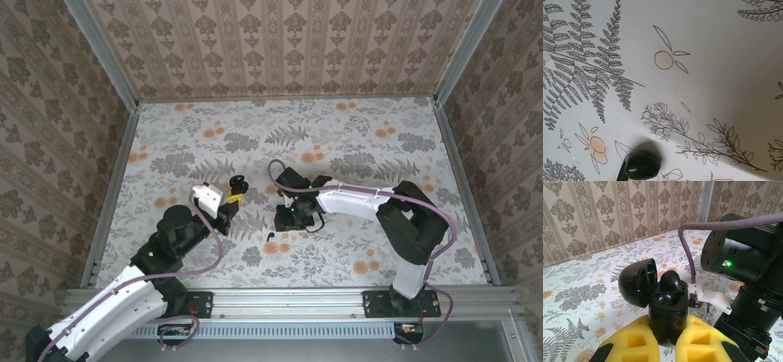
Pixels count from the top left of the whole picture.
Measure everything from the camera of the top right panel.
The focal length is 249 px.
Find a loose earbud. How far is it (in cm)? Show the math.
Position in the image: (639, 165)
Opposite edges: (633, 150), (640, 179)
Size in pixels = sqrt((640 - 633)**2 + (179 - 150)**2) = 30 px
Actual size ~ 1.4 cm
Depth = focal length * actual size / size in pixels = 249 * 1.4 / 30 = 11.6 cm
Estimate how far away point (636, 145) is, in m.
0.12
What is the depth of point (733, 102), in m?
0.10
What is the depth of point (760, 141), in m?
0.10
